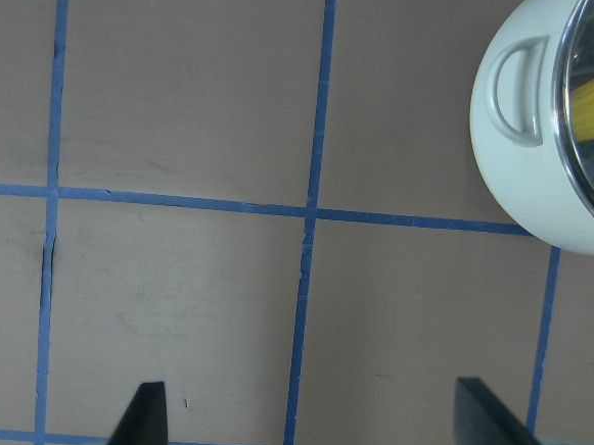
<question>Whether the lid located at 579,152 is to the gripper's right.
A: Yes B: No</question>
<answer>A</answer>
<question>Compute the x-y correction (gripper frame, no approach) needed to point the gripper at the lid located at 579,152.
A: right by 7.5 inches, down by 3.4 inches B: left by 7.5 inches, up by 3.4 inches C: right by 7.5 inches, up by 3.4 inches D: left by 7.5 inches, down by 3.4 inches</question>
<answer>C</answer>
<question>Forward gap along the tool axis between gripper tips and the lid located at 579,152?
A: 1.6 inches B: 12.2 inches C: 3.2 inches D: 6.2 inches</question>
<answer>D</answer>
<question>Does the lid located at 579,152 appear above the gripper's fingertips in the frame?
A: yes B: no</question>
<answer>A</answer>
